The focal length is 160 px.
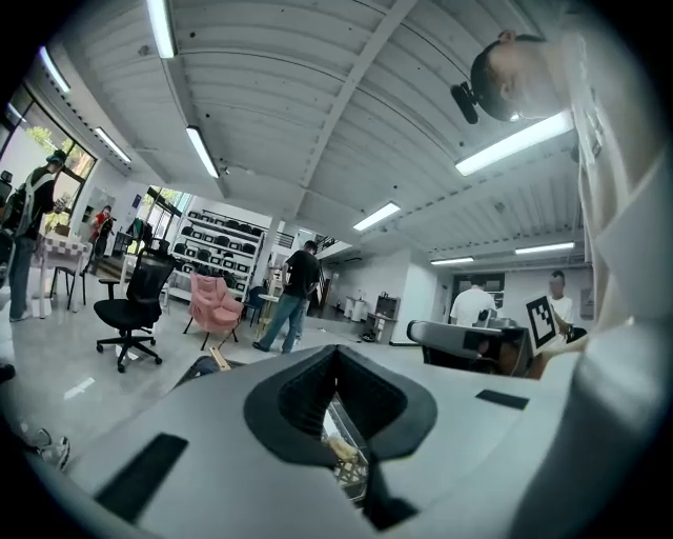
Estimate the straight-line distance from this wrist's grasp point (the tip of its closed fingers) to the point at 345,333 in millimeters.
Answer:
4759

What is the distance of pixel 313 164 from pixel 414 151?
1.346 meters

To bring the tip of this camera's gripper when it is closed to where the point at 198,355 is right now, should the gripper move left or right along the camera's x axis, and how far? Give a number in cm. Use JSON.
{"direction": "left", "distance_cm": 159.4}

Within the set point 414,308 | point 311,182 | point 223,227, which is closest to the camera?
point 311,182

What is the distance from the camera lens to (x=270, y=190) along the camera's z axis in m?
3.074

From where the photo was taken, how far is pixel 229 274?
3264mm

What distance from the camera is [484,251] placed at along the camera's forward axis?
301.6 cm

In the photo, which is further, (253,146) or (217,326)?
(253,146)

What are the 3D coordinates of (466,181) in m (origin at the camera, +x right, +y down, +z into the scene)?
(1.813, -1.229, 1.679)

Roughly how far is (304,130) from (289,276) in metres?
1.987

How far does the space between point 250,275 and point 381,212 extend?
289.9cm

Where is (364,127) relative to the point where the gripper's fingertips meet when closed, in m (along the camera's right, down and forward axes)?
(0.311, -1.658, 1.322)

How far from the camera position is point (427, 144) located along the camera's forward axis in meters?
1.405

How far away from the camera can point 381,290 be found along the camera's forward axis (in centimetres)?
496.9

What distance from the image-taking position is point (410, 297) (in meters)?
4.281

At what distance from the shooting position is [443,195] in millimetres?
2116

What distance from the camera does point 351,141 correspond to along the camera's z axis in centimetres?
166.3

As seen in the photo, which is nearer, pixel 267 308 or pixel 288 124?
pixel 288 124

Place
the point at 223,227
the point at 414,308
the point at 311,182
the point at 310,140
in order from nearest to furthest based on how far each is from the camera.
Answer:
the point at 310,140 < the point at 311,182 < the point at 223,227 < the point at 414,308

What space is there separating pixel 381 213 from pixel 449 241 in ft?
7.762

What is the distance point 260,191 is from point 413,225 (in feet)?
11.553

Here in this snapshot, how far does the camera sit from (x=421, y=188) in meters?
2.157

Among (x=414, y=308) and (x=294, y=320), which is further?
(x=414, y=308)

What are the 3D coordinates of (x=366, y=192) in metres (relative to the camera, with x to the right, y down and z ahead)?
(0.532, -1.362, 2.601)

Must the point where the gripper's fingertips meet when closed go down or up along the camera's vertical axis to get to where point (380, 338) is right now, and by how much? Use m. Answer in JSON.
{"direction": "down", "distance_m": 1.827}

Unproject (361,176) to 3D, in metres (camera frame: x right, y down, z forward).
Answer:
(0.391, -1.458, 2.258)

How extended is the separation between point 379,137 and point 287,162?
4.852 feet
